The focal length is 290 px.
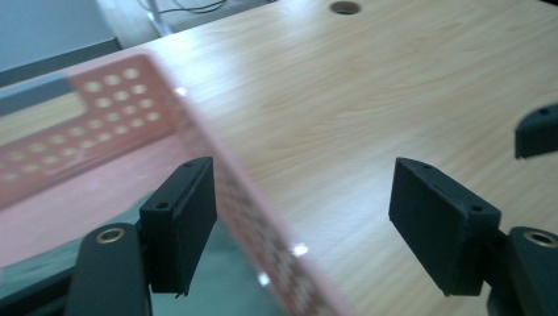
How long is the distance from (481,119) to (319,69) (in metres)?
0.18

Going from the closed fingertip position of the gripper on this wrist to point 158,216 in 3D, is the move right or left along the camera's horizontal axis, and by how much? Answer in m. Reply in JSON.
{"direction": "left", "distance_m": 0.038}

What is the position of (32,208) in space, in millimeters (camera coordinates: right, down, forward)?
(-205, 42, 235)

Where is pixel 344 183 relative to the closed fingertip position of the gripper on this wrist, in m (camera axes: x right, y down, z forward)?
(0.046, 0.014, 0.129)

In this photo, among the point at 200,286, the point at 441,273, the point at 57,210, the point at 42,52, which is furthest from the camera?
the point at 42,52

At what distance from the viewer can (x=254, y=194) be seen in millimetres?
146

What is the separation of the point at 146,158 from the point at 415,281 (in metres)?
0.24

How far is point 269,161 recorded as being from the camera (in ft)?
0.85

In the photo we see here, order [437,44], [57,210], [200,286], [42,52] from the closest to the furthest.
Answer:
[200,286] < [57,210] < [437,44] < [42,52]

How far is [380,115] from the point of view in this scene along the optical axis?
0.964 ft

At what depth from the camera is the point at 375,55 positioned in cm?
36.0

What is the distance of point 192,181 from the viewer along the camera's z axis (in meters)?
0.08

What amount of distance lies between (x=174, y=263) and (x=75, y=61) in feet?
6.07

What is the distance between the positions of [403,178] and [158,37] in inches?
73.95

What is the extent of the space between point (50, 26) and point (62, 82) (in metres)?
1.58

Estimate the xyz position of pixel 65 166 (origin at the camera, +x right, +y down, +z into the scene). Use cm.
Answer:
(-18.8, 0.7, 24.9)

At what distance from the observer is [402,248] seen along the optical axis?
207 millimetres

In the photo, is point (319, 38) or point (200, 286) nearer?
point (200, 286)

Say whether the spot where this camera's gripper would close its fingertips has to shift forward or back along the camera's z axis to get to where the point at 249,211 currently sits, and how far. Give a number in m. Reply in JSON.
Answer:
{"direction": "forward", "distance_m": 0.049}

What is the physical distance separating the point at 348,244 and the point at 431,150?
12.5 cm

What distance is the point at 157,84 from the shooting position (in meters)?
0.25

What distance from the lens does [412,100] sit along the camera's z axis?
306 millimetres

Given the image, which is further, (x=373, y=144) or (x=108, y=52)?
(x=108, y=52)

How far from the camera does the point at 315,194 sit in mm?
238

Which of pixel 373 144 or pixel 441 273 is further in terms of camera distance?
pixel 373 144

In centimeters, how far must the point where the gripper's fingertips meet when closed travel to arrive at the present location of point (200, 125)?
9.0

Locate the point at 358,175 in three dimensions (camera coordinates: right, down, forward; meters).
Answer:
(0.069, 0.015, 0.247)
